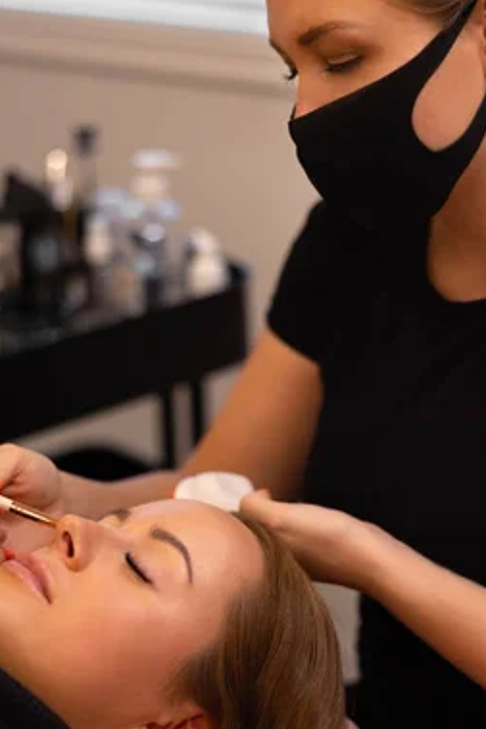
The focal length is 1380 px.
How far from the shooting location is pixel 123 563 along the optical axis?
1.13 metres

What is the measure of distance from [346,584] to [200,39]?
4.77ft

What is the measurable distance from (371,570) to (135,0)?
1.65m

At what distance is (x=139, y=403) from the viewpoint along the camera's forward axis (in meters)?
2.89

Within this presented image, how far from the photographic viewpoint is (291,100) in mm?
2336

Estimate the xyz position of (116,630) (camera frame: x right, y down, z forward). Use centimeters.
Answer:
(-10, 21, 108)

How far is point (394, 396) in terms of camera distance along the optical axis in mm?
1315

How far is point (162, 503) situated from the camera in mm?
1208

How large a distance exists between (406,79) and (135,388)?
3.66ft

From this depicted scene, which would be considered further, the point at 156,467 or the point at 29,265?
the point at 156,467

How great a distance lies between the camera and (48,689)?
1068mm

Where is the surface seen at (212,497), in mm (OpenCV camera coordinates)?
(-30, 130, 1343)

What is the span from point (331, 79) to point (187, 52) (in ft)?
4.42

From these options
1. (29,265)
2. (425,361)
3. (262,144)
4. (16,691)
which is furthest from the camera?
(262,144)

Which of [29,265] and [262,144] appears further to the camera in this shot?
[262,144]

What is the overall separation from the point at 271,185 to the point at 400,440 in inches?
48.6

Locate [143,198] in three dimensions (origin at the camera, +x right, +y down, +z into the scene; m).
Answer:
(-0.16, -0.26, 2.18)

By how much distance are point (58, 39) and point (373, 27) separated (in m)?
1.63

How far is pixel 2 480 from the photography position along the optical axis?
1.24 m

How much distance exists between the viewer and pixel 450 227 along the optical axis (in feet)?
4.29

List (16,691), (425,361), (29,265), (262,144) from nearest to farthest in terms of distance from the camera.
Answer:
(16,691), (425,361), (29,265), (262,144)

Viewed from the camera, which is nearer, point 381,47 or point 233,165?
point 381,47

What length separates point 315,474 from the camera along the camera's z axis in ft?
4.53
